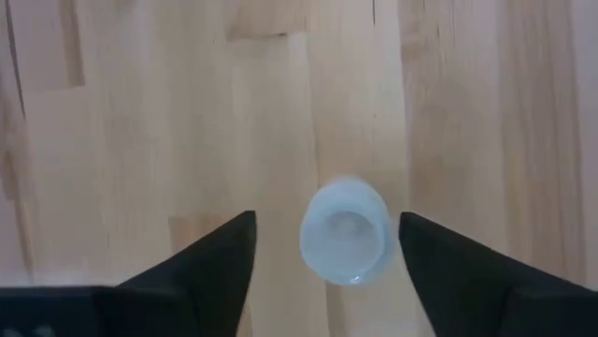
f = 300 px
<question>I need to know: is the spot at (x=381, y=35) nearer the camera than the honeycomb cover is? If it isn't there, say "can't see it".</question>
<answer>can't see it</answer>
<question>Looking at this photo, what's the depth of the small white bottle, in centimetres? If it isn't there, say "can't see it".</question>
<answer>8.9 cm</answer>
